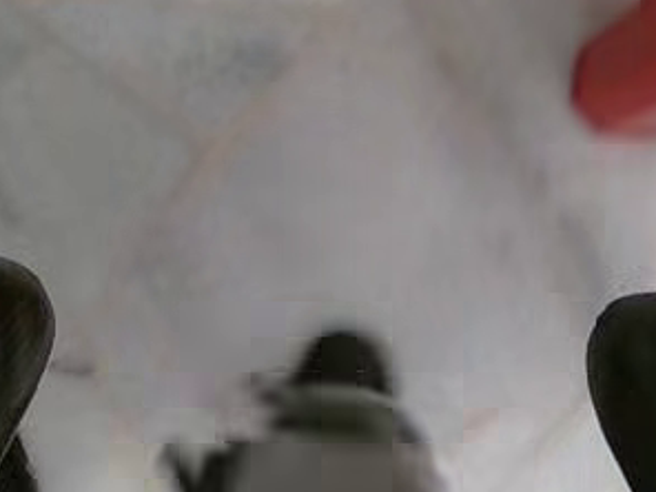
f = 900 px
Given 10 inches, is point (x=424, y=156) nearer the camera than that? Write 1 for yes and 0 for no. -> 0
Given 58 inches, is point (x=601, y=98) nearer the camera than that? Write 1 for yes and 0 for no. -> 1
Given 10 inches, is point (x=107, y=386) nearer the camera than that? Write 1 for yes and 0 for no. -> 0
